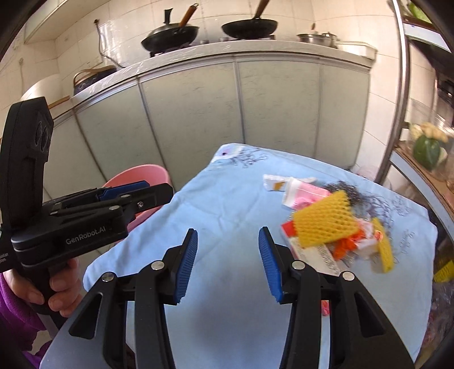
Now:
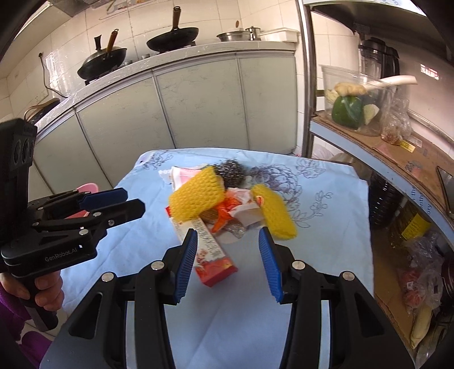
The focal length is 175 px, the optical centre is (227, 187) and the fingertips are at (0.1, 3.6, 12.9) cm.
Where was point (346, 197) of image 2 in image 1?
[422, 240]
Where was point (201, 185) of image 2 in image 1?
[335, 210]
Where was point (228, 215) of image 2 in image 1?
[355, 247]
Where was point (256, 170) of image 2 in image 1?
[360, 196]
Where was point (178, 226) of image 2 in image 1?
[301, 251]
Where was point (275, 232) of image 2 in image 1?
[384, 266]
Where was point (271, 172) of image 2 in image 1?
[373, 202]
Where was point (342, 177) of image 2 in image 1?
[423, 220]
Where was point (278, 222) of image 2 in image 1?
[390, 259]
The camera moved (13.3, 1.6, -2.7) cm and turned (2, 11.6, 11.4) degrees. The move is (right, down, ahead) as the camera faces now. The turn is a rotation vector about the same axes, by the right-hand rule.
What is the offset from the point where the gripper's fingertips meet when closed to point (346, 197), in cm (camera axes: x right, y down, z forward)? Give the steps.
Match in image 1: (422, 240)
Lens distortion: too large to triangulate
Depth by eye ≈ 24.1 cm
Right of the camera ≈ 19.7 cm
Down from the camera ≈ 1.8 cm
Offset = (right, down, depth) − fingertips = (19.7, 1.8, 24.1) − (0.1, 3.6, 12.9) = (19.6, -1.8, 11.2) cm
If I closed now, would that point be between the fingertips? no
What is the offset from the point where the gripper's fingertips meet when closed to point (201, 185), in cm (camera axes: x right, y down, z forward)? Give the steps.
Match in image 1: (335, 210)
Lens distortion: too large to triangulate
Depth by eye ≈ 23.6 cm
Right of the camera = (x − centre x) × depth / focal length = (201 − 227) × 23.6 / 175 = -3.5 cm
Down from the camera = (y − centre y) × depth / focal length = (185 − 187) × 23.6 / 175 = -0.3 cm
Offset = (right, down, depth) − fingertips = (-3.5, -0.3, 23.6) − (0.1, 3.6, 12.9) = (-3.6, -3.9, 10.7) cm
If I closed now, would that point be between the fingertips? no
